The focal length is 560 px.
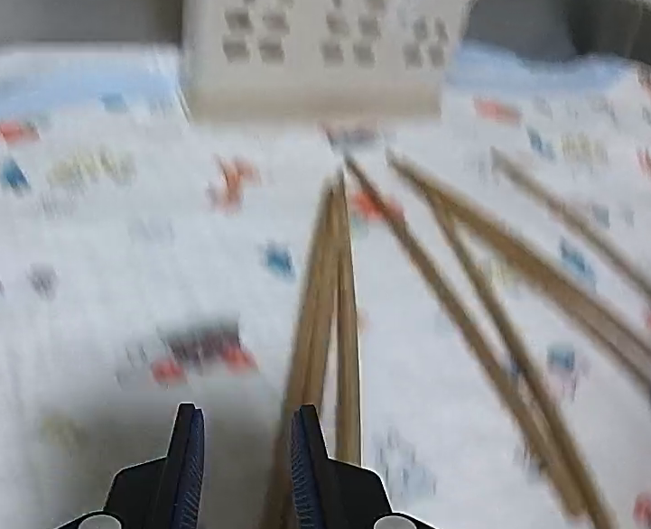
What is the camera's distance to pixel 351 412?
20.7 centimetres

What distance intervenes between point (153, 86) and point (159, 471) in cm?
34.0

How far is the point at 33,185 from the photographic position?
0.272m

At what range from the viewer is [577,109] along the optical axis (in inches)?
19.89

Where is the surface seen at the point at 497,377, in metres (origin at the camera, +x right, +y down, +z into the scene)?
(0.077, 0.049, 0.233)

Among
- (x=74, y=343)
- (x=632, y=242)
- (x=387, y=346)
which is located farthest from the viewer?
(x=632, y=242)

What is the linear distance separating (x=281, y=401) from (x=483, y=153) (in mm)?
260

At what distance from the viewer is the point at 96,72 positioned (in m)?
0.361

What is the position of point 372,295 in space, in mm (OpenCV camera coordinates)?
(22, 14, 258)

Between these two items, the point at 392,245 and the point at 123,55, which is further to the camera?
the point at 123,55

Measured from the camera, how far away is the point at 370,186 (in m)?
0.319

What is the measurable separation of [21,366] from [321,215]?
0.167 metres

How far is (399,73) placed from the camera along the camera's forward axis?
1.213 ft

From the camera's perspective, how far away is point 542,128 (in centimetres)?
44.7

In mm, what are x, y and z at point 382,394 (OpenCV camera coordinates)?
(23, 51, 218)

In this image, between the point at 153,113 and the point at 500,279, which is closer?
the point at 500,279

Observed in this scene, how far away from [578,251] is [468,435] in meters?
0.164

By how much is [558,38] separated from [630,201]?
0.310m

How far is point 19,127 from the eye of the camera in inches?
12.31

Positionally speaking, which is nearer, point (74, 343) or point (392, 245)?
point (74, 343)

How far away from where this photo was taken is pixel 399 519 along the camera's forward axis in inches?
3.20

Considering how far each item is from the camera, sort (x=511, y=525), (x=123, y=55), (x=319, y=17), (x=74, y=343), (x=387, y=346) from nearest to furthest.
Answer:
(x=511, y=525) → (x=74, y=343) → (x=387, y=346) → (x=319, y=17) → (x=123, y=55)

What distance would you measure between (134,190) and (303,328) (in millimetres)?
125
